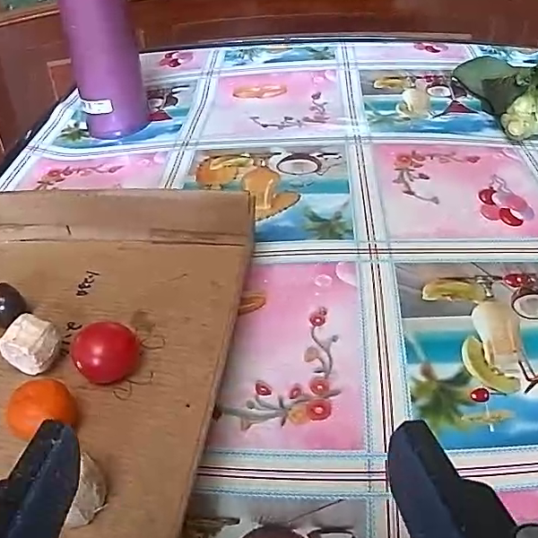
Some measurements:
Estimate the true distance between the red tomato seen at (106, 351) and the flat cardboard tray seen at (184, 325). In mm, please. 54 millimeters
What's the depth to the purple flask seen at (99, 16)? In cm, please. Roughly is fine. 42 centimeters
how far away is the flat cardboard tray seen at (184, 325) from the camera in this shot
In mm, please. 295 millimeters
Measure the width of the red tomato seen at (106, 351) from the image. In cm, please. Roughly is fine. 3 centimeters
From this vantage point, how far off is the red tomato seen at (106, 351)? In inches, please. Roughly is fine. 10 inches
